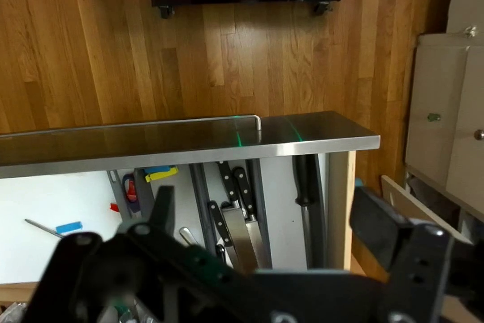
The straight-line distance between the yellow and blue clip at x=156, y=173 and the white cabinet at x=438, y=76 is 103cm.
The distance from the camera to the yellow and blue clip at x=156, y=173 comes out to 61cm.
